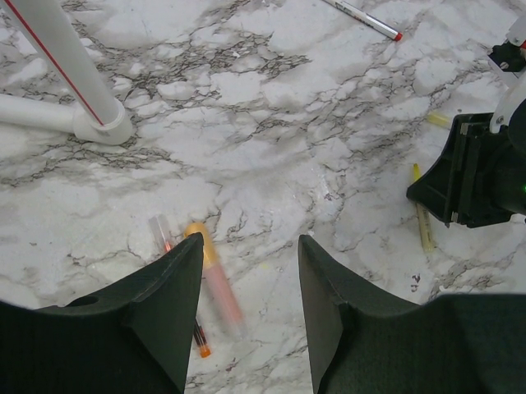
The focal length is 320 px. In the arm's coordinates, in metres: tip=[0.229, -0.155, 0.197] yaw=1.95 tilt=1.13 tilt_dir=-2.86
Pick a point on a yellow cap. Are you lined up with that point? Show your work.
Yellow cap: at (210, 254)
Where the gripper would land if lowered vertically: (224, 263)
Offset right in the picture ≈ -0.014 m
Offset up in the picture ≈ 0.007 m
Picture right, in the arm's axes = (cos(yaw), sin(yaw)) = (cos(1.95), sin(1.95)) = (-0.370, 0.929)
Picture up, in the arm's axes = (-sin(yaw), cos(yaw)) = (-0.929, -0.370)
Move = offset right × picture right + offset up × picture up = -0.014 × (-0.370, 0.929) + 0.007 × (-0.929, -0.370) = (-0.001, -0.016) m
New position = tip + move = (0.229, -0.155) + (-0.001, -0.016) = (0.228, -0.171) m
Distance to move = √((-0.001)² + (-0.016)²) = 0.016 m
Lined up (within 0.02 m)? 0.016 < 0.02, so yes
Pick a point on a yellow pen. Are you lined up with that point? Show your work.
Yellow pen: at (424, 223)
Where the gripper would land if lowered vertically: (224, 263)
Offset right in the picture ≈ 0.229 m
Offset up in the picture ≈ 0.046 m
Picture right, in the arm's axes = (cos(yaw), sin(yaw)) = (cos(1.95), sin(1.95)) = (-0.370, 0.929)
Picture up, in the arm's axes = (-sin(yaw), cos(yaw)) = (-0.929, -0.370)
Move = offset right × picture right + offset up × picture up = 0.229 × (-0.370, 0.929) + 0.046 × (-0.929, -0.370) = (-0.127, 0.196) m
New position = tip + move = (0.229, -0.155) + (-0.127, 0.196) = (0.102, 0.041) m
Distance to move = √((-0.127)² + 0.196²) = 0.234 m
Lined up (within 0.02 m)? 0.234 ≥ 0.02, so no
